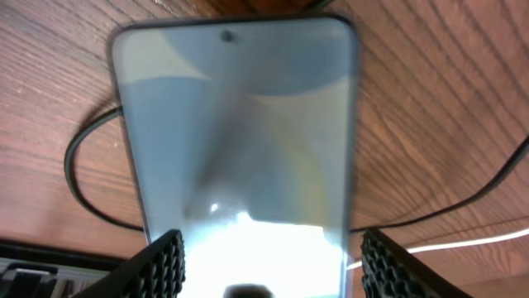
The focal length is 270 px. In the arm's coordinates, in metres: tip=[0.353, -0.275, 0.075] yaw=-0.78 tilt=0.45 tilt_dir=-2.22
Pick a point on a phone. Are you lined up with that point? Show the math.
Phone: pixel (237, 86)
Spot straight below the gripper: (254, 93)
Gap right in the picture: about -0.008 m
Gap up in the picture: about 0.016 m
Picture right, in the arm's axes = (cos(yaw), sin(yaw)) = (cos(-0.78), sin(-0.78)) = (0.711, -0.703)
Picture up, in the arm's axes = (-sin(yaw), cos(yaw)) = (0.703, 0.711)
Move = gap right * picture right + gap up * picture up = -0.008 * (0.711, -0.703) + 0.016 * (0.703, 0.711) = (0.006, 0.017) m
New position = tip + move = (0.353, -0.275) + (0.006, 0.017) = (0.359, -0.258) m
Length of the move = sqrt(0.006^2 + 0.017^2) = 0.018 m
Lined up (within 0.02 m)? 0.018 < 0.02, so yes
